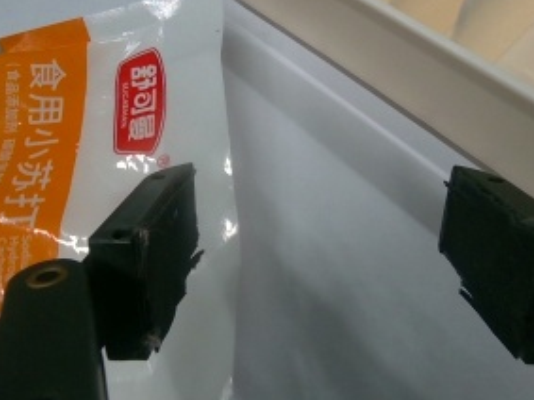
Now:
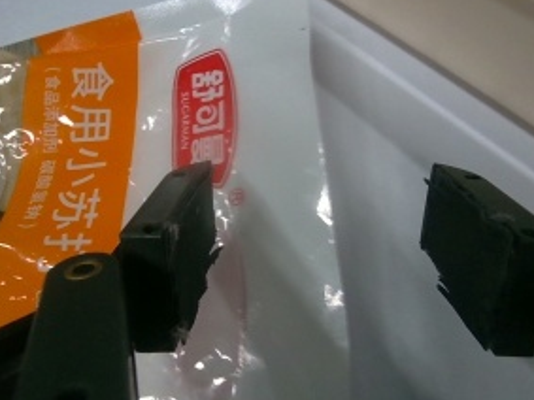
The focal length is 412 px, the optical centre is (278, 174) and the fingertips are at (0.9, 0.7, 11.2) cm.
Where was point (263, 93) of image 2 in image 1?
[186, 82]
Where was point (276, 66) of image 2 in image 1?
[198, 61]
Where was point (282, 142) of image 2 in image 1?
[201, 119]
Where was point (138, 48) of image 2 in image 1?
[87, 47]
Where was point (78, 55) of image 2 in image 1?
[35, 53]
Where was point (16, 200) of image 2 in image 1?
out of view
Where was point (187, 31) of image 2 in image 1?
[128, 34]
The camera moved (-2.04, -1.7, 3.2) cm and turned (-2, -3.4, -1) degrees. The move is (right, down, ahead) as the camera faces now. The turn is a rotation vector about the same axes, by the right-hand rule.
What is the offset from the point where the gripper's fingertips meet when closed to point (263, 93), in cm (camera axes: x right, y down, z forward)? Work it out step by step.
Same point in image 1: (186, 82)
Lens distortion: small
With the camera's turn undone = (186, 82) rotated by (2, 3.4, 1) degrees = (212, 67)
Parallax in x = 212 - 263 = -51 px
Pixels from centre = 212 - 278 = -66 px
Depth = (focal length · move right - pixels from centre · move ahead) / parallax = (412 · (-2.04) - (-66) · 3.2) / (-51) = (-840.48 - (-211.2)) / (-51) = -629.28 / (-51) = 12.3 cm
Right of the camera = (x - centre x) · depth / focal length = (263 - 278) · 12.3 / 412 = -0.4 cm
Down from the camera = (y - centre y) · depth / focal length = (93 - 174) · 12.3 / 412 = -2.4 cm
Offset = (right, down, depth) - fingertips = (-0.4, -2.4, 12.3) - (0.9, 0.7, 11.2) = (-1.3, -3.1, 1.1) cm
Is that point where the fingertips would close? no
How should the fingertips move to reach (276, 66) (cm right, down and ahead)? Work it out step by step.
Same point in image 1: (198, 61)
Lens distortion: small
With the camera's turn undone = (198, 61) rotated by (2, 3.4, 1) degrees = (225, 45)
Parallax in x = 225 - 276 = -51 px
Pixels from centre = 225 - 278 = -53 px
Depth = (focal length · move right - pixels from centre · move ahead) / parallax = (412 · (-2.04) - (-53) · 3.2) / (-51) = (-840.48 - (-169.6)) / (-51) = -670.88 / (-51) = 13.2 cm
Right of the camera = (x - centre x) · depth / focal length = (276 - 278) · 13.2 / 412 = -0.1 cm
Down from the camera = (y - centre y) · depth / focal length = (66 - 174) · 13.2 / 412 = -3.5 cm
Offset = (right, down, depth) - fingertips = (-0.1, -3.5, 13.2) - (0.9, 0.7, 11.2) = (-1.0, -4.2, 2.0) cm
Is that point where the fingertips would close? no
